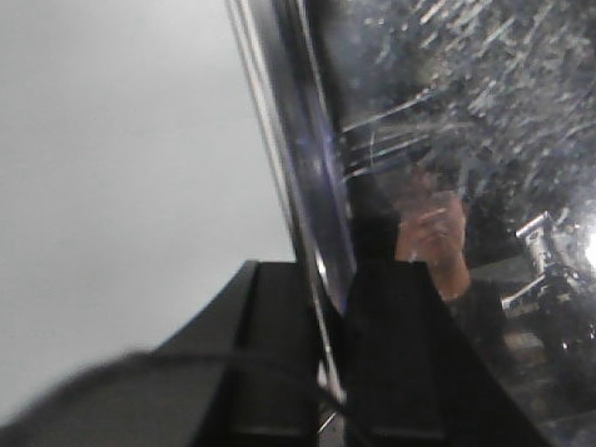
Which is closer: the spot at pixel (517, 383), the silver tray seen at (500, 87)?
=> Going with the silver tray seen at (500, 87).
The spot at pixel (339, 50) and the spot at pixel (288, 349): which is further from the camera?
=> Probably the spot at pixel (339, 50).
Can you tell how far the spot at pixel (407, 53) is from the camera, in millimetres?
=> Somewhere near 145 mm.
The spot at pixel (339, 50) from the silver tray seen at (500, 87), distance, in millimetres?
=> It comes to 40 mm.
